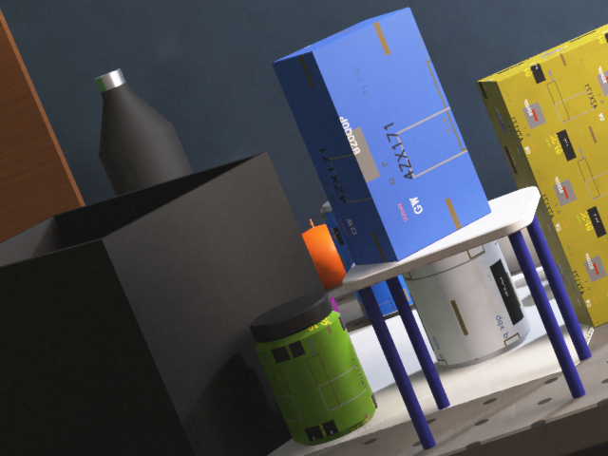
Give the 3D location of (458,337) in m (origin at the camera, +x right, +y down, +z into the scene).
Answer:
(0.126, 0.089, 1.723)

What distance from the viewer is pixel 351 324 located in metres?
2.096

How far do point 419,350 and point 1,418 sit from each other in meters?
0.403

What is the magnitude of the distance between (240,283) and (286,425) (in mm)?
123

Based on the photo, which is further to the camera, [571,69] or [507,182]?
[507,182]

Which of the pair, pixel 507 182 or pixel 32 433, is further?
pixel 507 182

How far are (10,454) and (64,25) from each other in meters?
0.713

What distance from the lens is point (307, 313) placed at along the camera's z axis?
1.663 m

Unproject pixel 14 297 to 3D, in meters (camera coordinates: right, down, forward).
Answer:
(-0.238, 0.057, 1.740)

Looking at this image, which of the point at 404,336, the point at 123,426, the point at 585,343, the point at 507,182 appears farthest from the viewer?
the point at 507,182

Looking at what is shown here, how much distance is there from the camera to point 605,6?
7.444ft

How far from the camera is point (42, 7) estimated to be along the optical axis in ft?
7.875

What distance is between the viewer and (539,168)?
1669mm

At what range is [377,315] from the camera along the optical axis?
152.7cm

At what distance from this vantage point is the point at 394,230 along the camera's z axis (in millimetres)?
1516

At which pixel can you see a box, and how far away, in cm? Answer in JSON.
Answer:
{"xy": [382, 138], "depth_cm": 151.6}

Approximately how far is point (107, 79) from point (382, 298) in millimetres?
442

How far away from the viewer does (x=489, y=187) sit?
2342 mm
